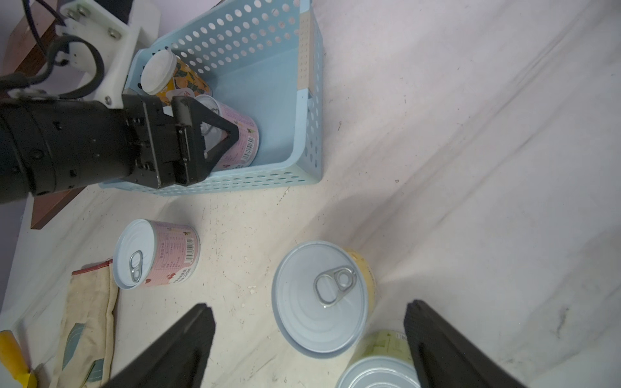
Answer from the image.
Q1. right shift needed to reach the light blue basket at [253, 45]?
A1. no

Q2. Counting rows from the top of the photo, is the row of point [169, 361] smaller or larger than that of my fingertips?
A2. larger

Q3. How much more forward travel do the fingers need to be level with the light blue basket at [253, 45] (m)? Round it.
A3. around 0.30 m

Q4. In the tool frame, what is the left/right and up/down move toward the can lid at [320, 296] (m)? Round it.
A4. right: 0.01 m and down: 0.05 m

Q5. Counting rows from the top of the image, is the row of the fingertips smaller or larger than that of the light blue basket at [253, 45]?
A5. larger

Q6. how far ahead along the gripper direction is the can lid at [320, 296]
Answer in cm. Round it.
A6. around 5 cm

